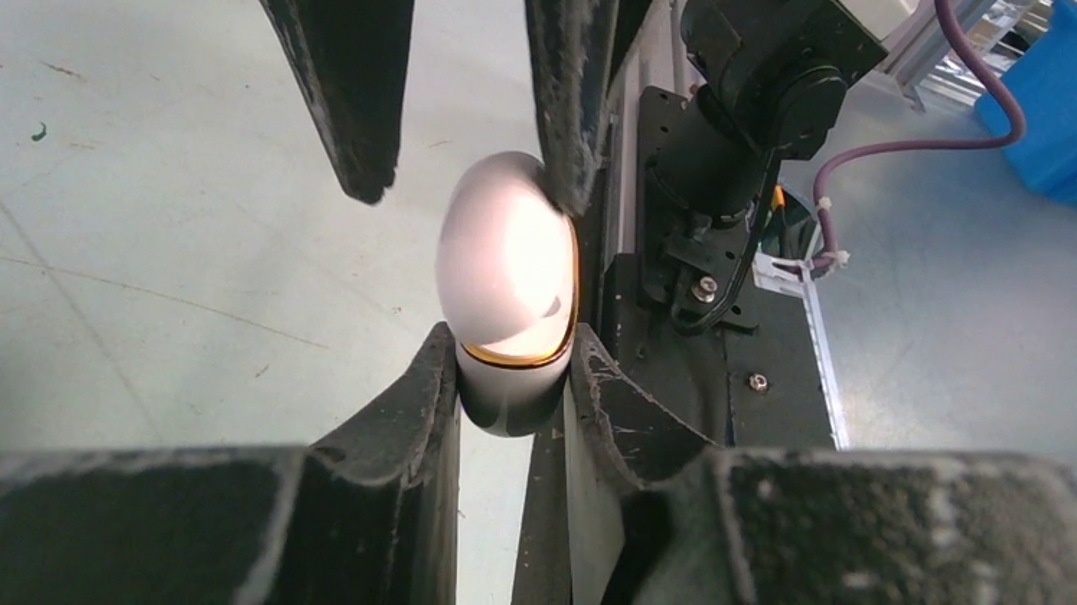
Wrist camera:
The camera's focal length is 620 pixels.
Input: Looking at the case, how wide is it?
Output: Around 2.6cm across.
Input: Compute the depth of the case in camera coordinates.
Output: The depth is 10.6cm.
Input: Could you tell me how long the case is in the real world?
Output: Probably 5.5cm.
